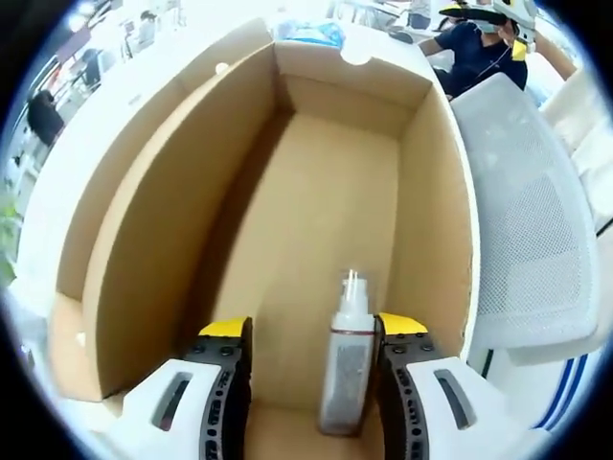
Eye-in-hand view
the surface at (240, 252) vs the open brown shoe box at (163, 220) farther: surface at (240, 252)
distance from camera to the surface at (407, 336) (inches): 3
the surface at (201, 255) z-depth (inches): 5
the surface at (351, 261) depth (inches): 6
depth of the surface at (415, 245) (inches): 5
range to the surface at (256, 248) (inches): 6
